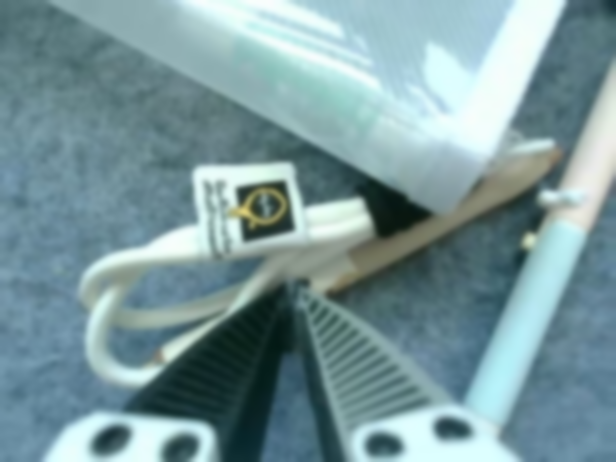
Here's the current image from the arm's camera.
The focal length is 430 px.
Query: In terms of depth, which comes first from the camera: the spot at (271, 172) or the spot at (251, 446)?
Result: The spot at (251, 446).
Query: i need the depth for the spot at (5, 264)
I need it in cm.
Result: 14.5 centimetres.
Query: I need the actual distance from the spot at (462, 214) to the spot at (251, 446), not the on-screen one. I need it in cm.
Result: 8.3 centimetres.
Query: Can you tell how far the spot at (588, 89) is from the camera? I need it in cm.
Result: 13.2 centimetres.
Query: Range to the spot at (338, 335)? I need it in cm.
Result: 10.3 centimetres.
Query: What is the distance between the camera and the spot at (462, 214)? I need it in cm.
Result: 12.7 centimetres.
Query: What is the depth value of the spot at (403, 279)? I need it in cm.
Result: 13.3 centimetres.
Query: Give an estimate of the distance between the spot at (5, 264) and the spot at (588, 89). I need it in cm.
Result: 19.5 centimetres.
